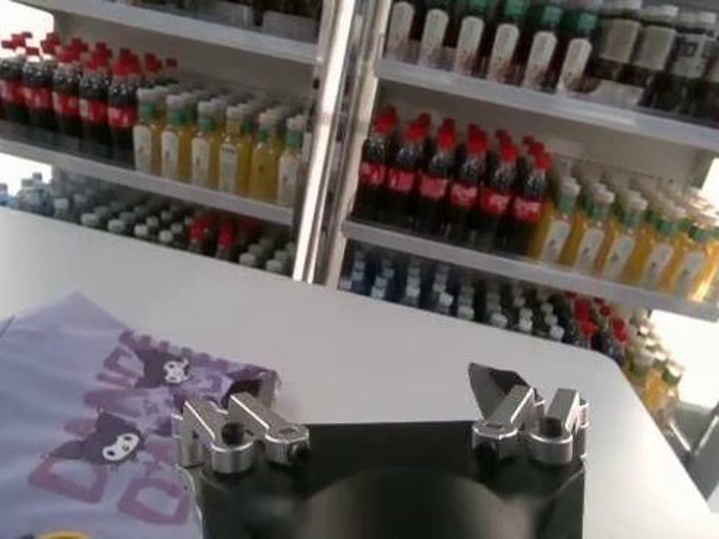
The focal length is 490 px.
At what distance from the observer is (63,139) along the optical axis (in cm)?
119.5

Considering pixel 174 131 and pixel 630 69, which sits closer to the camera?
pixel 630 69

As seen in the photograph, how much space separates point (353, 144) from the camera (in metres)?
1.07

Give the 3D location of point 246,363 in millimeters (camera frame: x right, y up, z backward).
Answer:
(-106, -89, -456)

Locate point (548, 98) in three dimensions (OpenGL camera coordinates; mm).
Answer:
(383, 345, -979)

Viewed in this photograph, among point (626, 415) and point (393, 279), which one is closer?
point (626, 415)

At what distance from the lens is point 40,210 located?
128.7 cm

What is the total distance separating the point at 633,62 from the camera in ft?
3.15

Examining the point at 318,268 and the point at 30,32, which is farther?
the point at 30,32

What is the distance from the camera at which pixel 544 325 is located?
1148 mm

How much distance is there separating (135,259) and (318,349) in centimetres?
27.4

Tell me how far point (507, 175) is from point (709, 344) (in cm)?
96.3

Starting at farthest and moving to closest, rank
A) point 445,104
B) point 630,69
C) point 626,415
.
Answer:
point 445,104 > point 630,69 > point 626,415

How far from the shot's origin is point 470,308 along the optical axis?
115.5 centimetres

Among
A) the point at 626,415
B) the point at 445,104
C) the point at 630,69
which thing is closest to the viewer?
the point at 626,415

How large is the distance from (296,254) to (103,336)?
24.60 inches

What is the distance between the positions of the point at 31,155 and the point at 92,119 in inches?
7.79

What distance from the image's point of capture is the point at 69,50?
1213mm

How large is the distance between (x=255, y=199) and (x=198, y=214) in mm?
314

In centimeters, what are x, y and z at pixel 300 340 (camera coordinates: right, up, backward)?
(-6.2, -7.5, -51.4)

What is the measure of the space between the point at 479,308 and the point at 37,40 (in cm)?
132.8

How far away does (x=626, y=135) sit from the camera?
1283 mm

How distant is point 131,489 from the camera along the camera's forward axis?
30.3 centimetres
